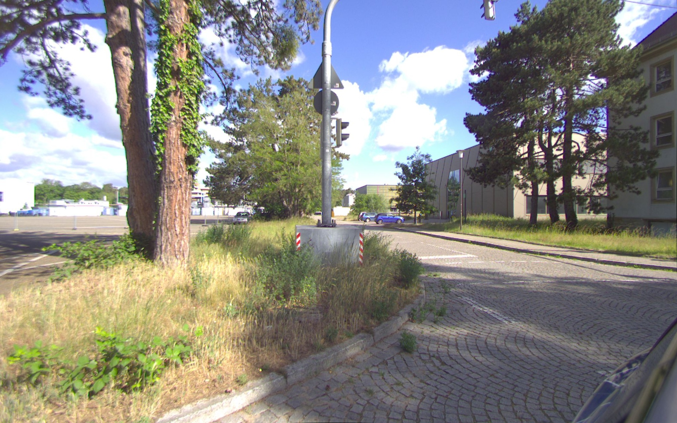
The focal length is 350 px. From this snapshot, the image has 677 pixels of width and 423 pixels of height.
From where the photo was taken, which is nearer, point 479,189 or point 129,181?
point 129,181

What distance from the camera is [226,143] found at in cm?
4496

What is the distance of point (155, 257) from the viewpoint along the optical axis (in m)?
6.89

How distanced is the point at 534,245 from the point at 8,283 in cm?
1689

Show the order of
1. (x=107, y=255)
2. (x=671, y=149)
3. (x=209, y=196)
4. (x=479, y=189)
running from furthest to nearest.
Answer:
(x=479, y=189), (x=209, y=196), (x=671, y=149), (x=107, y=255)

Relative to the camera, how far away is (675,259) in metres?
10.9

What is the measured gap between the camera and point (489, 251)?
13040mm

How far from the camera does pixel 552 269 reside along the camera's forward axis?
8798 mm

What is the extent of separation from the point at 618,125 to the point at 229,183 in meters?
36.6

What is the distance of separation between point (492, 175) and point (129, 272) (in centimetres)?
2501

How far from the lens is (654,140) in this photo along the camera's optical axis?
23609mm

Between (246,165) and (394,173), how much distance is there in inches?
616

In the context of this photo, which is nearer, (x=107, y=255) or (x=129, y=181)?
(x=107, y=255)

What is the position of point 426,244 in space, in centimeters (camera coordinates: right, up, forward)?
(417, -159, 1575)

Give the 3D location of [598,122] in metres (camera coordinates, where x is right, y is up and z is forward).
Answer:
(21.09, 6.49, 27.88)

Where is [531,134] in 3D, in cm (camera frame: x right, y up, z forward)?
(1280, 459, 2269)

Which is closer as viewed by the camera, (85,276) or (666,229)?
(85,276)

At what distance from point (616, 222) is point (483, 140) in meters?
11.6

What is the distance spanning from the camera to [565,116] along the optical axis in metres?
22.0

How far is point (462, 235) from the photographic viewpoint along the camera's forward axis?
2016 cm

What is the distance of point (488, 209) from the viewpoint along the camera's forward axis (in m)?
44.2

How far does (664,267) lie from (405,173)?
25.4m

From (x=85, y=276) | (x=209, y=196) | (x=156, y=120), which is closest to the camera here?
(x=85, y=276)
